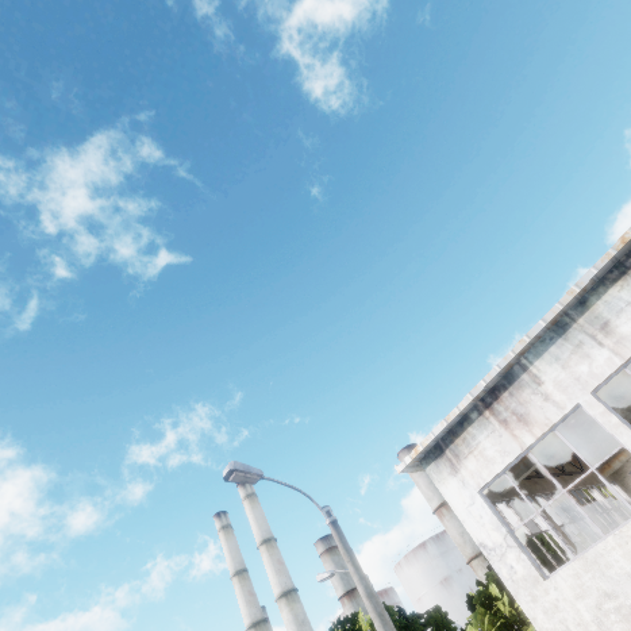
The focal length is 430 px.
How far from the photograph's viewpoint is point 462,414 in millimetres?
12656

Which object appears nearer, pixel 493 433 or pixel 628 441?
pixel 628 441

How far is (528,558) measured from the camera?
1056cm

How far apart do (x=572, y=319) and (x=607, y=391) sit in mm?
3317

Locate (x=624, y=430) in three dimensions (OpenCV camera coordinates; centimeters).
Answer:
(732, 275, 974)

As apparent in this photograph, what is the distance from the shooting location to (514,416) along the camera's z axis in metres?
11.7

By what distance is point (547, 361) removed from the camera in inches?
449

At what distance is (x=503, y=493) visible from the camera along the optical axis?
14.3m

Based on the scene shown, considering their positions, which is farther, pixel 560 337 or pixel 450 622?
pixel 450 622

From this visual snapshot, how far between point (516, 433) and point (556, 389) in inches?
61.7

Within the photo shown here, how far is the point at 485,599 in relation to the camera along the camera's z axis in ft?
84.6

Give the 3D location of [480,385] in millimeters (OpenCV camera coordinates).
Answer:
(4797, 2099, 12178)

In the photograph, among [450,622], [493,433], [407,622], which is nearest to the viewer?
[493,433]

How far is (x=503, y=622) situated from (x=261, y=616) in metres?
32.5

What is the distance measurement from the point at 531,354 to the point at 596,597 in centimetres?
602

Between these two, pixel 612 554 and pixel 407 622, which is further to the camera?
pixel 407 622

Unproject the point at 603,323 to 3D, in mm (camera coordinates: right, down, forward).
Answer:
(7262, 270, 10664)

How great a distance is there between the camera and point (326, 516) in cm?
1008

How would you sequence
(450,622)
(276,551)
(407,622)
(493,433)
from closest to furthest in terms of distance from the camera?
1. (493,433)
2. (407,622)
3. (450,622)
4. (276,551)

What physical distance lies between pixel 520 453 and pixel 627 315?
4353 millimetres

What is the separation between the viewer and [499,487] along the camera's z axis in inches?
559

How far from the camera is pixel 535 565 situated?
1046cm

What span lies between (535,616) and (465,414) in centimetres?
541
